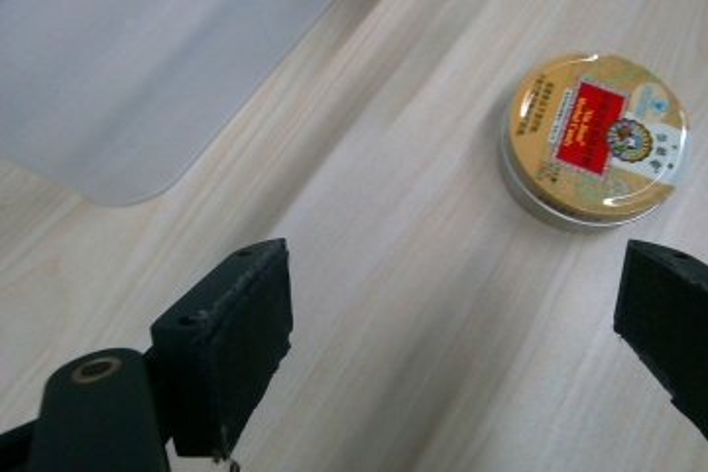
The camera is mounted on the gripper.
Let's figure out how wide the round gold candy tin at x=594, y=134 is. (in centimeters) About 7.0 centimeters.
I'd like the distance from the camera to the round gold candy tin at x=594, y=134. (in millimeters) About 161 millimeters.
